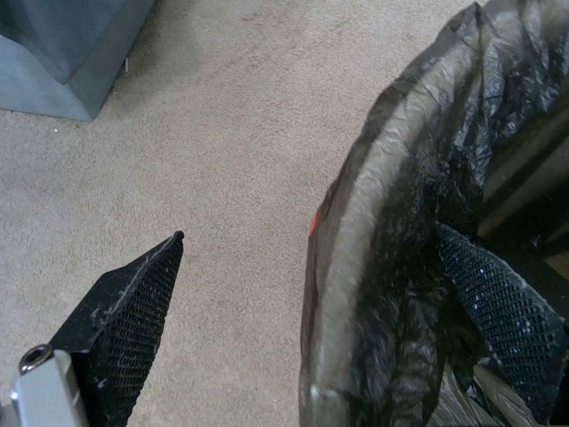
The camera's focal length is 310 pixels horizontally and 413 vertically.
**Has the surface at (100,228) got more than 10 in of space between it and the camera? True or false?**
true

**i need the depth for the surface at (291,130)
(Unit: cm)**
~44.3 cm

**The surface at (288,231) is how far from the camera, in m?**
~0.386 m

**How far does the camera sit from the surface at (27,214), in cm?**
~43.3 cm

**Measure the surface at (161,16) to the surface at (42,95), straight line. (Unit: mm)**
~217 mm

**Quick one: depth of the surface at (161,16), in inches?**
~22.0 in

